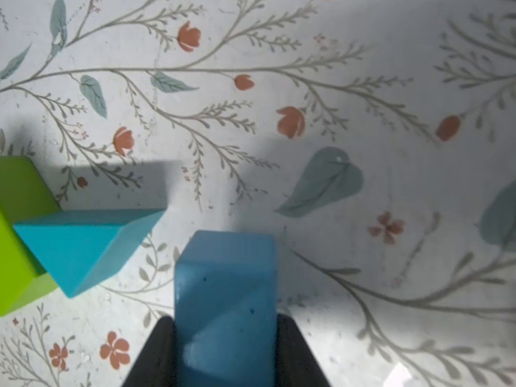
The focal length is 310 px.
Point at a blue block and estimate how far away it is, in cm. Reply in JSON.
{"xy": [226, 262], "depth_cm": 8.2}
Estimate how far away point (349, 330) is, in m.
0.117
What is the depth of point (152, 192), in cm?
14.3
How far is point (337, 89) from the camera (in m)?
0.118
